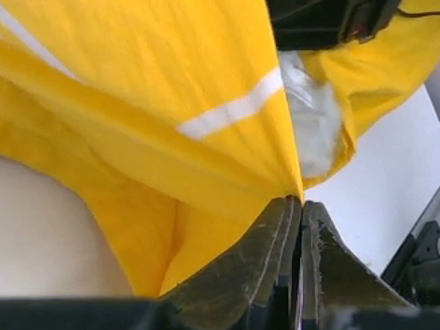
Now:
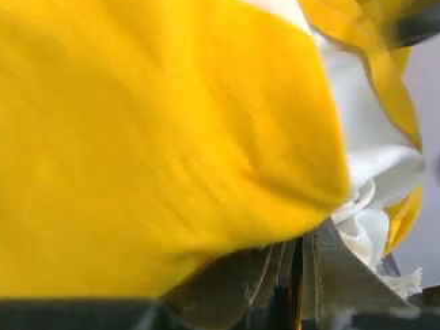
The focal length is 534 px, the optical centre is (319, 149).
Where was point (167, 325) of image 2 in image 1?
on the gripper
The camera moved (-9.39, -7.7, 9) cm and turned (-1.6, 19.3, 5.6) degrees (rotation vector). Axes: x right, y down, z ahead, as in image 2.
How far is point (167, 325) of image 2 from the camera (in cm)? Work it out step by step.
Match in image 1: it moves with the camera, so can't triangulate
Estimated depth ≈ 3.9 cm
